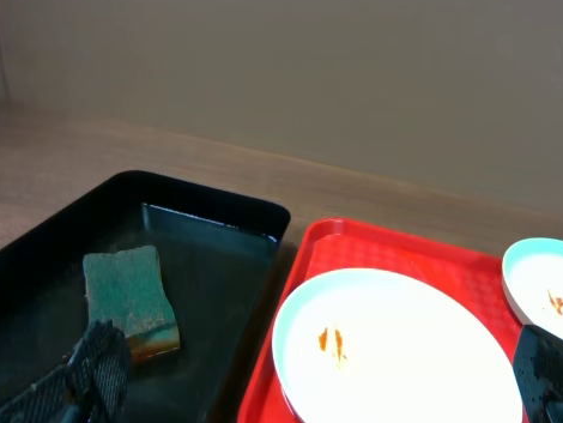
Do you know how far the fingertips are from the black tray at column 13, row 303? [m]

roughly 0.294 m

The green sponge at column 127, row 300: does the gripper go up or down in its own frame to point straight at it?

down

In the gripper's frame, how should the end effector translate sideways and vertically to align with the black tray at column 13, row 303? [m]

left 0.225 m and down 0.114 m

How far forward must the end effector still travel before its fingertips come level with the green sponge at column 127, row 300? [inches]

roughly 5.7 in

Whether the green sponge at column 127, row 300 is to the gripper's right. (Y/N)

N

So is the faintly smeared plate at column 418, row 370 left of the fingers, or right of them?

right

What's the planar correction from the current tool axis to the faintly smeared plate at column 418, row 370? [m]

right 0.075 m and down 0.173 m

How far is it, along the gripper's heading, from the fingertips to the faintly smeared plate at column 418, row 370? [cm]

roughly 14.5 cm

